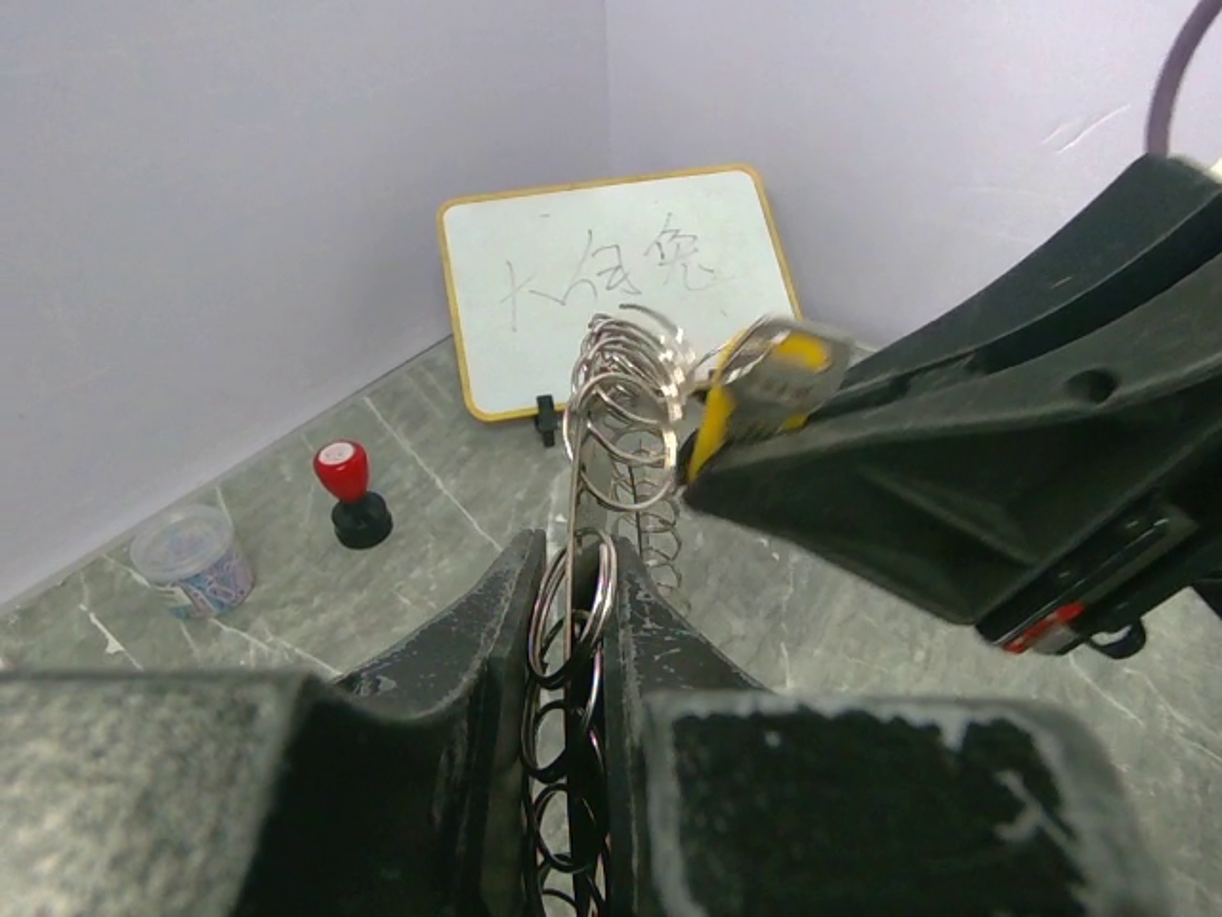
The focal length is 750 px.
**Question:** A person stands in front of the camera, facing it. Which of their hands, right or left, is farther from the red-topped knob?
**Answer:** Left

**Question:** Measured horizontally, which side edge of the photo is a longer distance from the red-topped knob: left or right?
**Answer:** Right

